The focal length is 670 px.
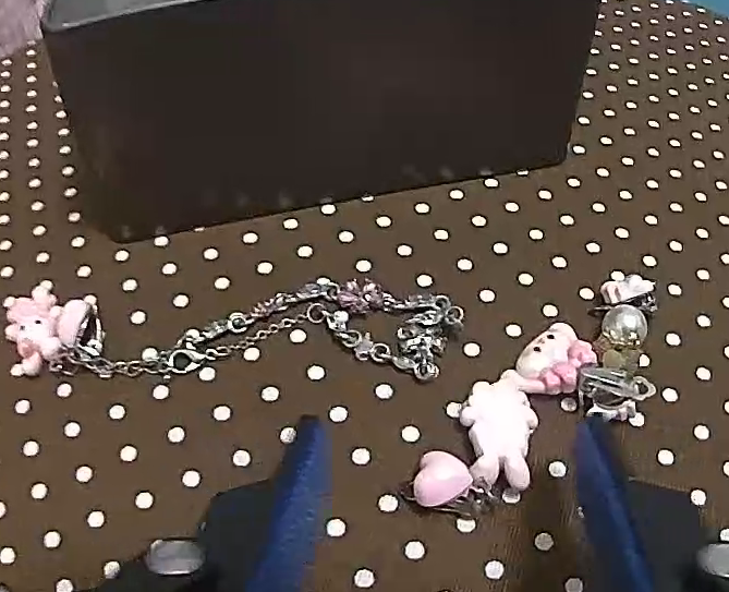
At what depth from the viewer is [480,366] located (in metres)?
0.157

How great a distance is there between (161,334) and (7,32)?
0.710 meters

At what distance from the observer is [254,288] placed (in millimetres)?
174

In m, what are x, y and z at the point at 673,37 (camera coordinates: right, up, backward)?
(0.135, 0.115, -0.262)

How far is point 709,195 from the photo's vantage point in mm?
195

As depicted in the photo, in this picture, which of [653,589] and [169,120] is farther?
[169,120]

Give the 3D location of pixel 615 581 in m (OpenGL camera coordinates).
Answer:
(0.033, -0.040, -0.083)

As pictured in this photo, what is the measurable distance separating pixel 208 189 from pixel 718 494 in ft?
0.489

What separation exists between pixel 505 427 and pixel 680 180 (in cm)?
11.6

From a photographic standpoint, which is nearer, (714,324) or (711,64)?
(714,324)

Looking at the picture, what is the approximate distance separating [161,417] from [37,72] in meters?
0.178

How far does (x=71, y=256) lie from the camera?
18.2 centimetres

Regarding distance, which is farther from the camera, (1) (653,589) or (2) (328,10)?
(2) (328,10)

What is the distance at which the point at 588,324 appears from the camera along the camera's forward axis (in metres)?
0.164

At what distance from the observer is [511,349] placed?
0.160 meters

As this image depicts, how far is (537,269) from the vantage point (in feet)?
0.577

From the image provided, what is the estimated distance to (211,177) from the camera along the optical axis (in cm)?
17.6

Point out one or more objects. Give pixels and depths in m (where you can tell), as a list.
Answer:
- dark metal tin [325,68]: 0.158 m
- pink heart clip [441,479]: 0.129 m
- pink bunny clip [505,422]: 0.138 m
- silver chain bracelet [281,335]
- pink charm [41,335]: 0.157 m
- pearl earring [624,335]: 0.152 m
